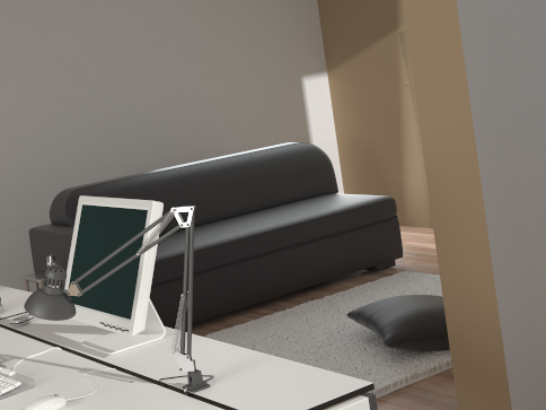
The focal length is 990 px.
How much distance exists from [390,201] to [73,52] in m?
2.44

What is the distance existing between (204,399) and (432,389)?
211 cm

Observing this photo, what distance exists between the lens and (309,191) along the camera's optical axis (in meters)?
6.91

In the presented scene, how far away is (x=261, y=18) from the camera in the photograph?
7.95 meters

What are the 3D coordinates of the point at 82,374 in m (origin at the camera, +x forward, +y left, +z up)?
(2.76, 0.52, -0.46)

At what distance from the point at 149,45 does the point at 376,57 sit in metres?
1.83

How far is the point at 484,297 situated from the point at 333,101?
16.0 ft

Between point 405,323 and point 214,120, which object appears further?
point 214,120

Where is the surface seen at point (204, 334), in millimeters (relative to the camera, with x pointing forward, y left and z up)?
(5633, 385, -717)

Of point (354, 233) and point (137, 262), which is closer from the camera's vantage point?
point (137, 262)

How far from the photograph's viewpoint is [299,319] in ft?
18.4

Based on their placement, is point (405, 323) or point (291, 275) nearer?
point (405, 323)

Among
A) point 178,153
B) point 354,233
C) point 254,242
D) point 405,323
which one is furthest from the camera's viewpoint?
point 178,153

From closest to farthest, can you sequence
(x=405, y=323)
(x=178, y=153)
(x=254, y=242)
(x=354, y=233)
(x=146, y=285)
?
(x=146, y=285) < (x=405, y=323) < (x=254, y=242) < (x=354, y=233) < (x=178, y=153)

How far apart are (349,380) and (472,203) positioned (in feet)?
4.37

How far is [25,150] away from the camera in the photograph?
673 cm

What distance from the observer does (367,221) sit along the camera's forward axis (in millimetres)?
6452

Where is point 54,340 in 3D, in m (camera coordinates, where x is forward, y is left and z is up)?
(3.15, 0.69, -0.43)

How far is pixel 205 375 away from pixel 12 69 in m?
4.55

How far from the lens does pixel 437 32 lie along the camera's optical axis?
3.56 m

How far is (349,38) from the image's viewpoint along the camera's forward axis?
8098 millimetres

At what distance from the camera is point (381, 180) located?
8.15 m

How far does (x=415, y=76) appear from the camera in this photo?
369 cm
